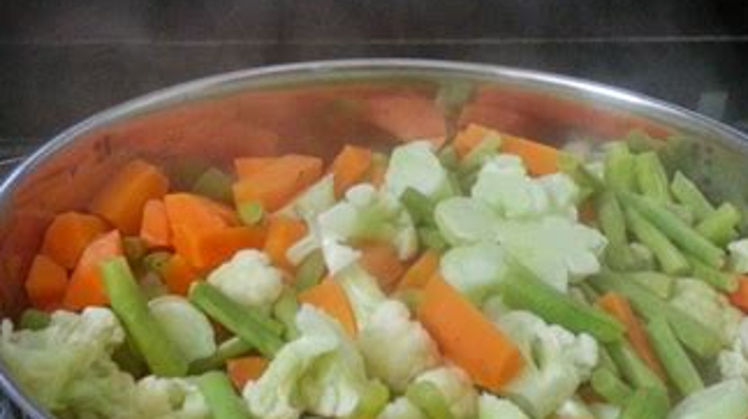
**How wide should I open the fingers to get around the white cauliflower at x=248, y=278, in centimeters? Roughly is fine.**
About 2 centimeters across.

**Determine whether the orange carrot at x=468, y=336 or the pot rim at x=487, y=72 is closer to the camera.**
The orange carrot is the nearer one.

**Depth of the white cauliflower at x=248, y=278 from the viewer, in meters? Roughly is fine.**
Around 0.50 meters.

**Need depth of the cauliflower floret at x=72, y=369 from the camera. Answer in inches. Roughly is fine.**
The cauliflower floret at x=72, y=369 sits about 18 inches away.

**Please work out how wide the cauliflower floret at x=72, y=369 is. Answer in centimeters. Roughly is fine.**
It's about 4 centimeters across.

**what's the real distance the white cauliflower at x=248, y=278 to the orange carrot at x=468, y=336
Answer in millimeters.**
About 74 millimeters, straight-line.

